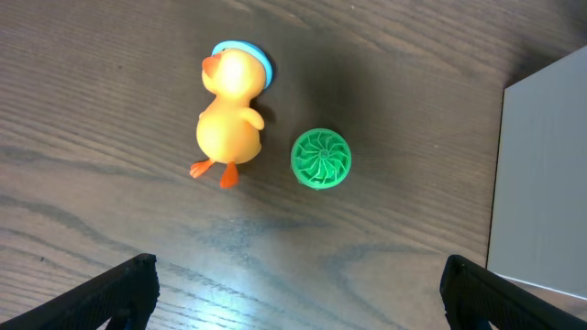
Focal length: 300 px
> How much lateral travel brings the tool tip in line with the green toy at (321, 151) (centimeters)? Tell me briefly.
About 2.2 centimeters right.
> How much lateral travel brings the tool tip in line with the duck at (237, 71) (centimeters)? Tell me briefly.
About 4.6 centimeters left.
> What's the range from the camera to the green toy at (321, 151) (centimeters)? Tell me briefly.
That's 24.9 centimeters.
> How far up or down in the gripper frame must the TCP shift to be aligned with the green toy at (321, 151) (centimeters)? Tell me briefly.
The gripper should go 2.7 centimeters down.
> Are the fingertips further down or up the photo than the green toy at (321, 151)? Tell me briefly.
In the photo, the fingertips appear further down.
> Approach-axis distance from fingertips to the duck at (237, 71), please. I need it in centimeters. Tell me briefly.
That'd be 17.4 centimeters.
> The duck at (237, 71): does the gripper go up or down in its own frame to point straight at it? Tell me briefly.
It's up in the gripper's frame.
